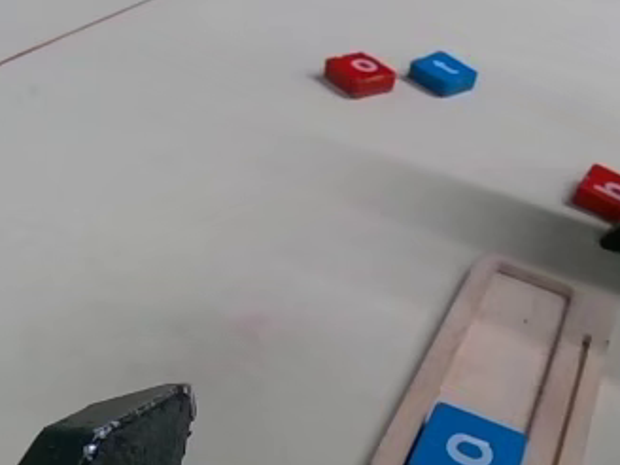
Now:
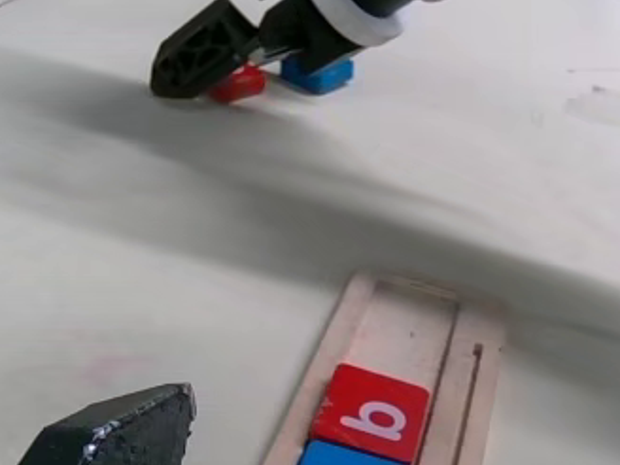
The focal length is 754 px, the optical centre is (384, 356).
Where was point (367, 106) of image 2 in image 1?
[487, 111]
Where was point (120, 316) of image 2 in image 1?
[266, 280]
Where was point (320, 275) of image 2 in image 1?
[442, 260]
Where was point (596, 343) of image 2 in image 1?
out of view
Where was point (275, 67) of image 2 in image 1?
[404, 67]
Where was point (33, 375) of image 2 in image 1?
[193, 322]
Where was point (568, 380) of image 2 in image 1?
out of view
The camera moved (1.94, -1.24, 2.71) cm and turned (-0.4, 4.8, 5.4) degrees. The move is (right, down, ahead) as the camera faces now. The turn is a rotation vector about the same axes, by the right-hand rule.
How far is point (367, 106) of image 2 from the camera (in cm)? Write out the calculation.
Same point in image 1: (487, 111)
Lens distortion: small
Corrected for the turn = (487, 111) rotated by (0.4, -4.8, -5.4) degrees = (400, 101)
Disparity in x = 400 - 367 = 33 px
Pixels from centre = 400 - 384 = 16 px
Depth = (focal length * move right - pixels from centre * move ahead) / disparity = (754 * 1.94 - 16 * 2.71) / 33 = (1462.76 - 43.36) / 33 = 1419.4 / 33 = 43.0 cm
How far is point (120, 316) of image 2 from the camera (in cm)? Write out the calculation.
Same point in image 1: (266, 280)
Lens distortion: small
Corrected for the turn = (266, 280) rotated by (0.4, -4.8, -5.4) degrees = (193, 288)
Disparity in x = 193 - 120 = 73 px
Pixels from centre = 193 - 384 = -191 px
Depth = (focal length * move right - pixels from centre * move ahead) / disparity = (754 * 1.94 - (-191) * 2.71) / 73 = (1462.76 - (-517.61)) / 73 = 1980.37 / 73 = 27.1 cm
